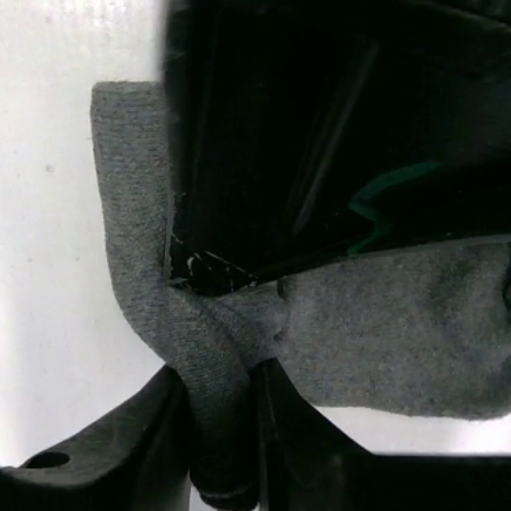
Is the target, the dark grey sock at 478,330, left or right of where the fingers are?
Right
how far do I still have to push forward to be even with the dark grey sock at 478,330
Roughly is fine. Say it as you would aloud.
Seven millimetres
